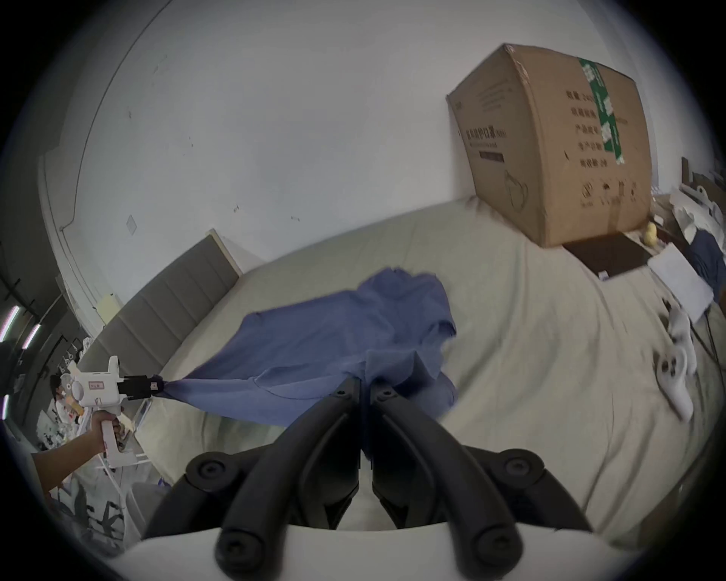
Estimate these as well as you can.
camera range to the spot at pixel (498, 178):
55.7 cm
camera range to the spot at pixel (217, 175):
96.8 cm
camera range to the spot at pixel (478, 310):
35.5 cm
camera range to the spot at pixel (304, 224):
111.4 cm
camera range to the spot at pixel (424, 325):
35.8 cm
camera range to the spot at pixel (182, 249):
131.1 cm
